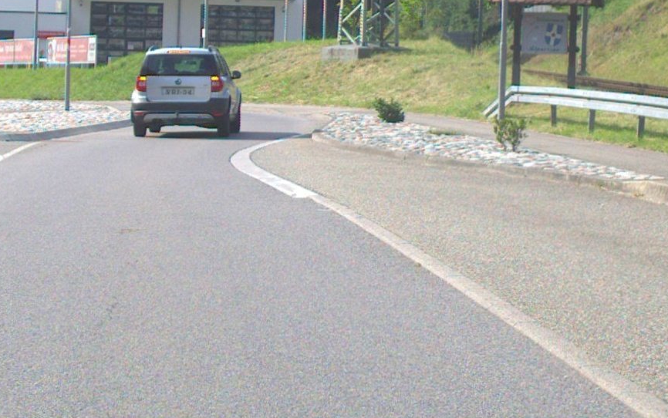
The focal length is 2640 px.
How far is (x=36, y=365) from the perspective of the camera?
12569 millimetres

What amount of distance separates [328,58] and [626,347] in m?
64.1

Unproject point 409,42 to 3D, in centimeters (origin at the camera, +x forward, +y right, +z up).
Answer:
(7555, 218, 473)

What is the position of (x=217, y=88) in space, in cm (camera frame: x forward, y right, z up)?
(4704, -208, 213)

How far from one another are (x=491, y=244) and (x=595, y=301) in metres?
4.06

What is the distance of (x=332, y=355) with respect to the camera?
13113 millimetres

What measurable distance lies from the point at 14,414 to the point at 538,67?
47359 millimetres

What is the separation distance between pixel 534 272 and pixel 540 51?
133ft

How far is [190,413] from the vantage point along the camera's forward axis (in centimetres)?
1101

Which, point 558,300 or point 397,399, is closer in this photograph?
point 397,399

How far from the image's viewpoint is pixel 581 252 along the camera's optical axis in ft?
62.3

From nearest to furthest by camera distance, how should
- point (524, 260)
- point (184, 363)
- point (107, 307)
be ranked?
point (184, 363), point (107, 307), point (524, 260)

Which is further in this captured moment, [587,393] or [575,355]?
[575,355]

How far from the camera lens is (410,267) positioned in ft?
58.7

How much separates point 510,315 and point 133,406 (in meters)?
4.17

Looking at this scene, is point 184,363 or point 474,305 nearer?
point 184,363

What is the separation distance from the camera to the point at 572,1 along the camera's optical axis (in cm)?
5759

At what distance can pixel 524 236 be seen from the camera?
20592 mm

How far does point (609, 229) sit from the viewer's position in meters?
21.6

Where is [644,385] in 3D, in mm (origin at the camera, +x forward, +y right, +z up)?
(11779, 1369, -771)

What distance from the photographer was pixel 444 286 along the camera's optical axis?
657 inches

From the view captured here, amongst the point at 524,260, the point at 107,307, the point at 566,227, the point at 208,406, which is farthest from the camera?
the point at 566,227

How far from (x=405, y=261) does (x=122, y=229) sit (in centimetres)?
363
